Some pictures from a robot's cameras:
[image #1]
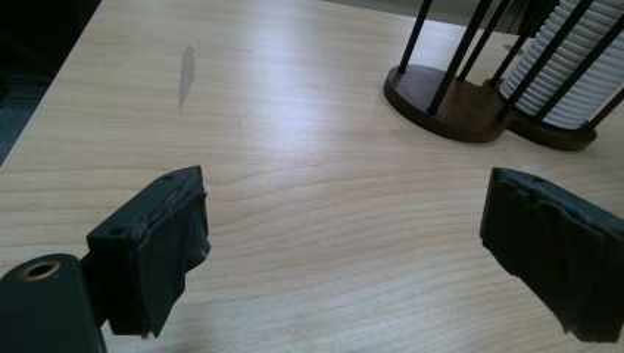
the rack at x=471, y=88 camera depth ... 29cm
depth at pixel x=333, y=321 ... 12cm
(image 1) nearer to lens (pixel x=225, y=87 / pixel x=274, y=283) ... pixel x=274, y=283
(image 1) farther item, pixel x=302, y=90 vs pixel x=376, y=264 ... pixel x=302, y=90
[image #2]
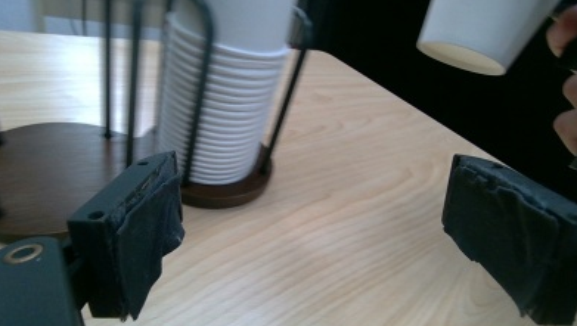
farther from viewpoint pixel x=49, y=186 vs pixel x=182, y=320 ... pixel x=49, y=186
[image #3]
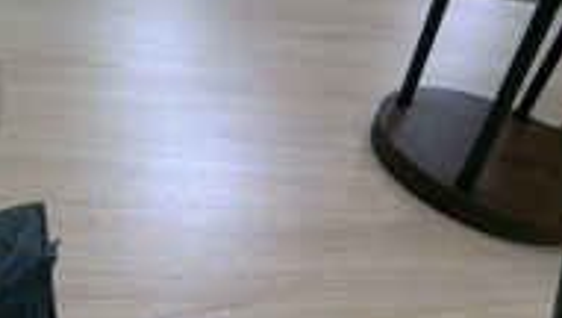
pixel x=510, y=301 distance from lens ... 22cm
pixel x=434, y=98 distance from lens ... 32cm
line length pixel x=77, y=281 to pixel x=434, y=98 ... 21cm
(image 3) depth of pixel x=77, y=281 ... 17cm
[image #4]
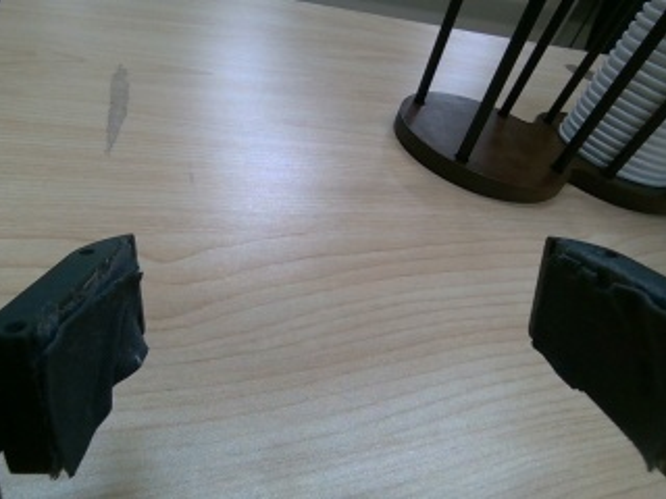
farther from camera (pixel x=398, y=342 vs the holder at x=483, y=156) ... the holder at x=483, y=156
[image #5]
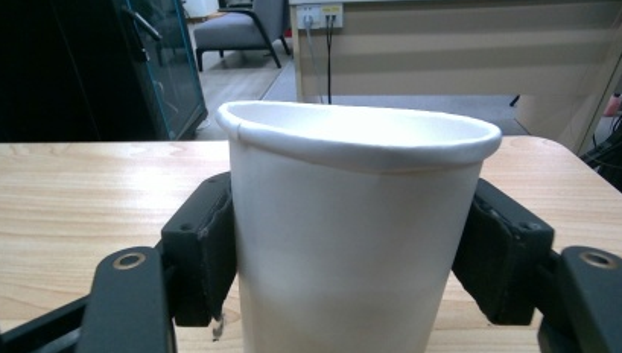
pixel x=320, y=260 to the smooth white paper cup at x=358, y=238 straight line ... 1cm
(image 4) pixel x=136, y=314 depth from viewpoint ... 9cm
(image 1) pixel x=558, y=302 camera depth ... 7cm
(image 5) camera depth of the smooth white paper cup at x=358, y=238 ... 6cm
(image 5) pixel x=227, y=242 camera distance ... 8cm
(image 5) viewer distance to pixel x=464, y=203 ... 7cm
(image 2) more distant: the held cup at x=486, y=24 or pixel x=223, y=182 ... pixel x=223, y=182
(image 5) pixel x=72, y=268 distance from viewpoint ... 19cm
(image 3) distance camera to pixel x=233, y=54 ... 33cm
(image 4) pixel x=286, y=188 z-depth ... 21cm
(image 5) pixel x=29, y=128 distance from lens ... 119cm
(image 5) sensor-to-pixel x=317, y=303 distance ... 7cm
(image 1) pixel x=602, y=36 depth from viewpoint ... 22cm
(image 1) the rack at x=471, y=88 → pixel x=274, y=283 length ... 26cm
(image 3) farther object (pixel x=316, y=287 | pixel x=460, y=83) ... pixel x=460, y=83
